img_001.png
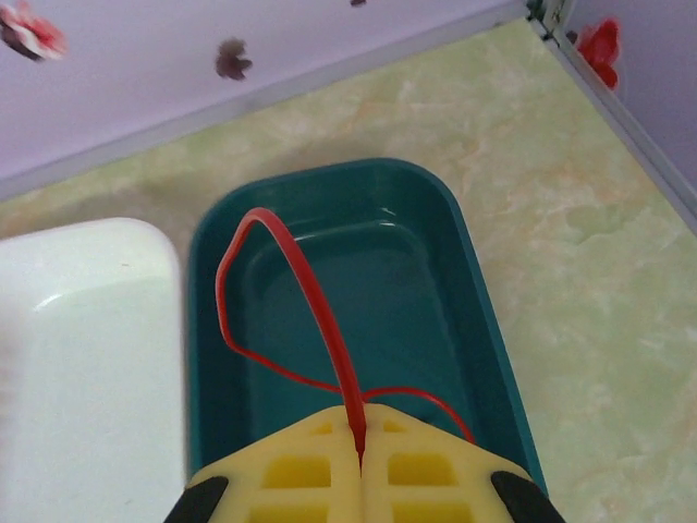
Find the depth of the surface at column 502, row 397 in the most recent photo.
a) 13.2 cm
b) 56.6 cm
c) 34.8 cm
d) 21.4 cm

d

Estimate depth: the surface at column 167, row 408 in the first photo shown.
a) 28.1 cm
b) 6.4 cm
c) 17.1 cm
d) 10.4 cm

a

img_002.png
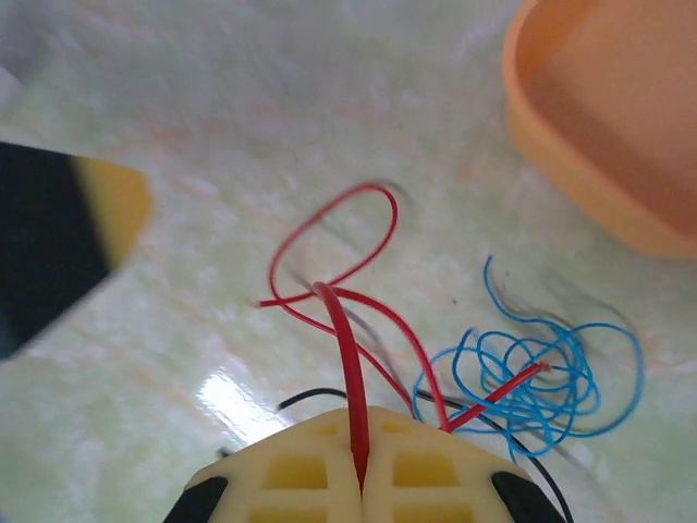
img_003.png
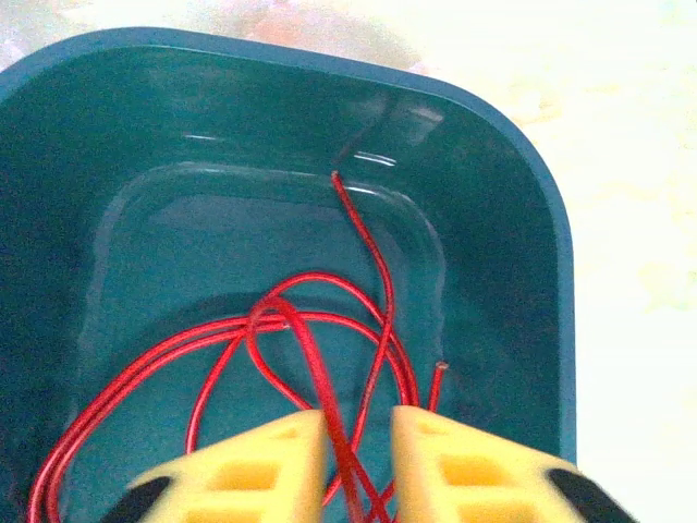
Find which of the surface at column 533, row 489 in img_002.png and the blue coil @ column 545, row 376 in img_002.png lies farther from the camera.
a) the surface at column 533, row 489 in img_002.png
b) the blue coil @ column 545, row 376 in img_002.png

b

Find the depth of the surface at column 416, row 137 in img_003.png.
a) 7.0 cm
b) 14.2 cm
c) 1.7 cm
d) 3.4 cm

b

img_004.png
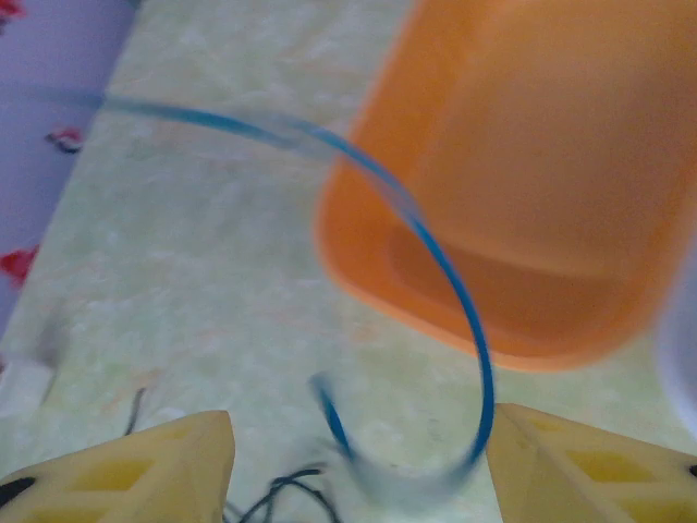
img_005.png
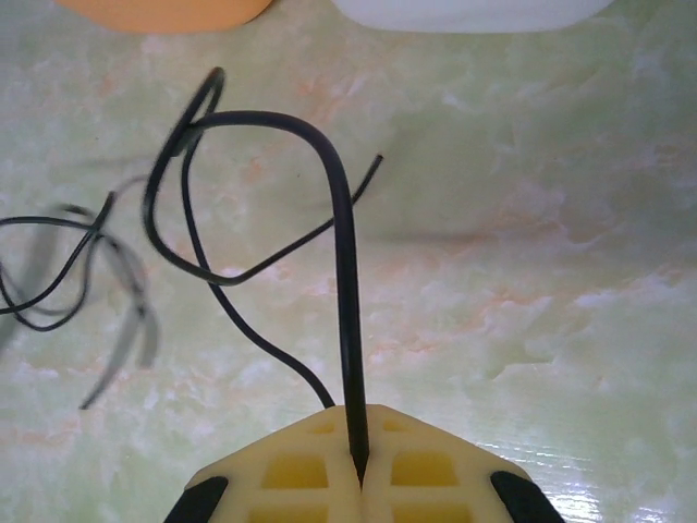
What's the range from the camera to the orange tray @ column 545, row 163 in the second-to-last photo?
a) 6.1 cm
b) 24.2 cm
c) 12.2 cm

b

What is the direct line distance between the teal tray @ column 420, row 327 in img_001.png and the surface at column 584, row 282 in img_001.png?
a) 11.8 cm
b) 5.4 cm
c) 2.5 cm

a

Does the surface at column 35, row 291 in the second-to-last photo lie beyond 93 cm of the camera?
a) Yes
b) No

b

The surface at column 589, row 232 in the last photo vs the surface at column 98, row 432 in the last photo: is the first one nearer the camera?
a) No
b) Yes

b

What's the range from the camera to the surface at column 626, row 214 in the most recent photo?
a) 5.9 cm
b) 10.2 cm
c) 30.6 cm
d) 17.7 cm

d

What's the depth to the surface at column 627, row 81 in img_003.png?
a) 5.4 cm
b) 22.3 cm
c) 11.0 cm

b

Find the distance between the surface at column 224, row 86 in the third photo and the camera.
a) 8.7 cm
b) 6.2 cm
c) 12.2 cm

c

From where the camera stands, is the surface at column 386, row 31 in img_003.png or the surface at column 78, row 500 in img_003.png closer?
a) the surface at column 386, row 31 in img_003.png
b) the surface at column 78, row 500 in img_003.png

b

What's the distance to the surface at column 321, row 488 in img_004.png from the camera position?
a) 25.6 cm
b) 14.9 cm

a

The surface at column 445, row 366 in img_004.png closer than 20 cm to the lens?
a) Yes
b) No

b

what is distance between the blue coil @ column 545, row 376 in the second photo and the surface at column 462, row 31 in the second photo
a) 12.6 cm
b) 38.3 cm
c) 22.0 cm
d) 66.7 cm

c

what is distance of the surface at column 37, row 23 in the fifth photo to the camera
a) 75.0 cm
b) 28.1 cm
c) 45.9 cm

b

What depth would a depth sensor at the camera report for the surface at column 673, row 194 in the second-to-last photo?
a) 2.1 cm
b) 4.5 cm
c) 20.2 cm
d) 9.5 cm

c

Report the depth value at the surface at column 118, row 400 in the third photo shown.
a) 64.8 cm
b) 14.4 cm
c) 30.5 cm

b

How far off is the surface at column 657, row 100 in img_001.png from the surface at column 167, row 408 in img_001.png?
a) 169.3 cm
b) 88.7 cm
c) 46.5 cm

c

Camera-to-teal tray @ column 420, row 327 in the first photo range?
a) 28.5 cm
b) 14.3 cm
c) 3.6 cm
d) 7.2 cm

a

